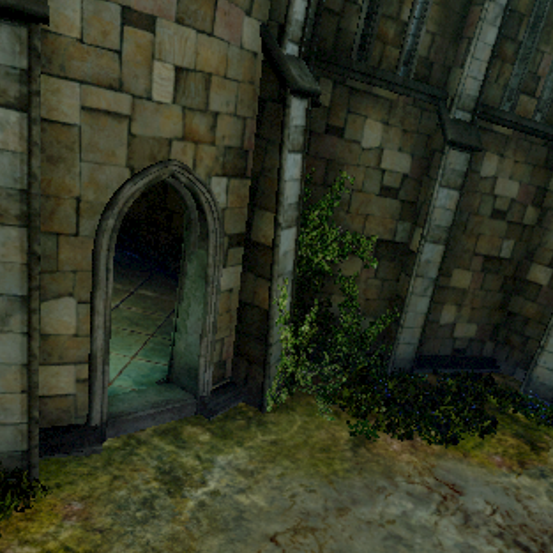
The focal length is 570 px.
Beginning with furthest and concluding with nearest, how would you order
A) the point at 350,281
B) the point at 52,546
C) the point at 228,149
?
the point at 350,281 > the point at 228,149 > the point at 52,546

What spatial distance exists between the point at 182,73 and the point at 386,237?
18.6 feet

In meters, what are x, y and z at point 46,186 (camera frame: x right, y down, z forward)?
(-2.63, -0.96, 7.52)

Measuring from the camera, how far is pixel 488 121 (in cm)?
1218

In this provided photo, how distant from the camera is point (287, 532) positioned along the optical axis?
7.18 metres

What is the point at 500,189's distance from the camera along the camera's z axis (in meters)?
12.9

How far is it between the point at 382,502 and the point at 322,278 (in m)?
4.87

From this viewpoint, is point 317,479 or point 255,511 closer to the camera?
point 255,511

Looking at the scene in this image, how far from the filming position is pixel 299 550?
22.6ft

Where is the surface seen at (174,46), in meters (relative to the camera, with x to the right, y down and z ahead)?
(-1.16, -2.71, 7.87)

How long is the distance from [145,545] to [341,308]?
674 centimetres

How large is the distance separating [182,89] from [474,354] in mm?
9637

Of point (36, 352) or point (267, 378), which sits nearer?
point (36, 352)

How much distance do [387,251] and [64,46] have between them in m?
7.15

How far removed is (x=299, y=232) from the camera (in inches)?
402

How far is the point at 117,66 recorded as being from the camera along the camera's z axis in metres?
7.54

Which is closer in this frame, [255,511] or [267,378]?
[255,511]

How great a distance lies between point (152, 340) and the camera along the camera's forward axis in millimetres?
12176

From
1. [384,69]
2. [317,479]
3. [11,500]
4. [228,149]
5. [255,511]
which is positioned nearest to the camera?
[11,500]

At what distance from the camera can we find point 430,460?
371 inches

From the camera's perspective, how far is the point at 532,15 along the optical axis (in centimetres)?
1180

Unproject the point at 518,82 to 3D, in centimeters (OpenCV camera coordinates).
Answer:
(520, -405, 1229)

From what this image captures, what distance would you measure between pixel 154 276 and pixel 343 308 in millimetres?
5817
